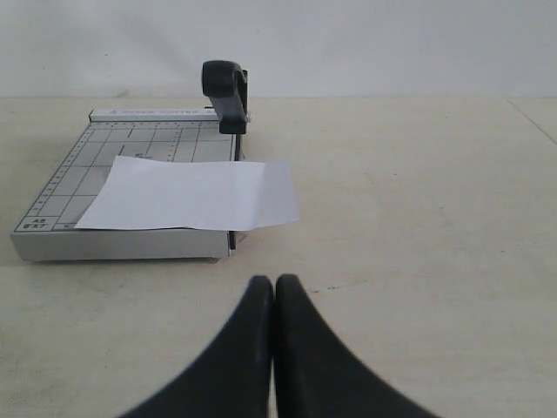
The paper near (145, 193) right of the gripper? Reply YES or NO.
NO.
What's the remaining forward stroke to the paper? Answer in metres.
0.274
